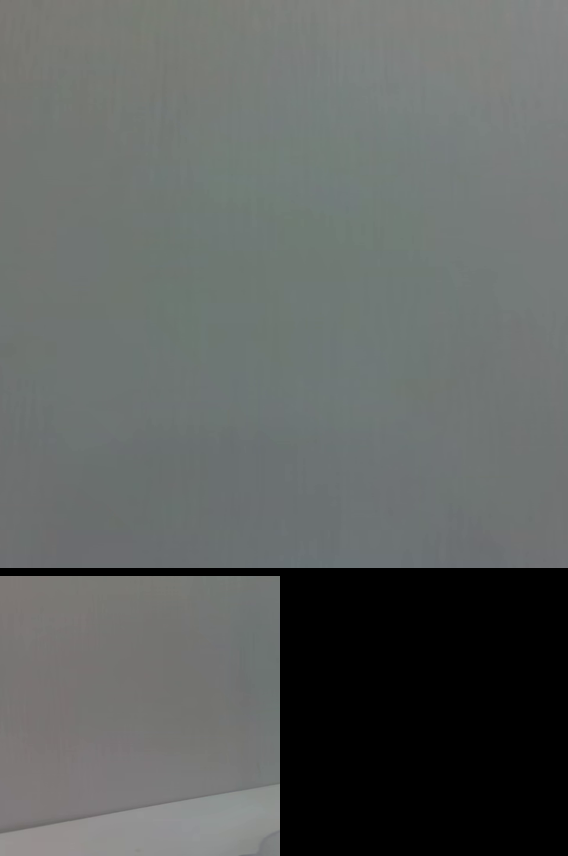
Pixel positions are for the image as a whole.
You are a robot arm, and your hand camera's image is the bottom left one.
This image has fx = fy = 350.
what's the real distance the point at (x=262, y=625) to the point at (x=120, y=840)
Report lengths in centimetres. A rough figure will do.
34 centimetres
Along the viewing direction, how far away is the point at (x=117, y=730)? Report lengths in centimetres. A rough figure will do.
45 centimetres
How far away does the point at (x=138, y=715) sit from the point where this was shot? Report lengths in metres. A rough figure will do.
0.46 metres
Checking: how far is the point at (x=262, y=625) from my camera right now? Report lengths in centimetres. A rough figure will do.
49 centimetres
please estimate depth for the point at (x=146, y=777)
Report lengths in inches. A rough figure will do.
19 inches
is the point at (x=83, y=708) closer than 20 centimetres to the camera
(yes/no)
no
